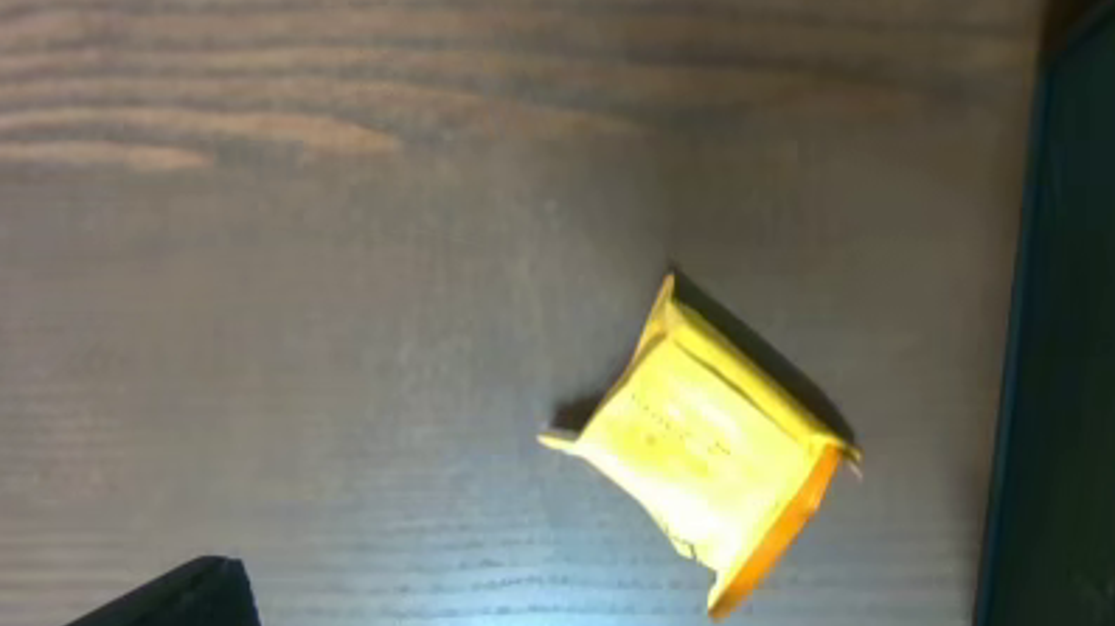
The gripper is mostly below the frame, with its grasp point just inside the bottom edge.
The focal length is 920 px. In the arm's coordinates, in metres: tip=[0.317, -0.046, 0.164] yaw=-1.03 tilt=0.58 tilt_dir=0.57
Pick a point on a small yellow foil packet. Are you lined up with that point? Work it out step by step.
Small yellow foil packet: at (703, 439)
Spot straight below the gripper: (673, 485)
Offset right in the picture: about 0.008 m
Offset up in the picture: about 0.013 m
Picture right, in the arm's axes = (cos(yaw), sin(yaw)) = (cos(-1.03), sin(-1.03)) = (0.515, -0.857)
Picture up, in the arm's axes = (-sin(yaw), cos(yaw)) = (0.857, 0.515)
Move = offset right * picture right + offset up * picture up = 0.008 * (0.515, -0.857) + 0.013 * (0.857, 0.515) = (0.015, 0.000) m
New position = tip + move = (0.317, -0.046) + (0.015, 0.000) = (0.332, -0.046) m
Distance to move = sqrt(0.015^2 + 0.000^2) = 0.015 m
Lined up (within 0.02 m)? 0.015 < 0.02, so yes
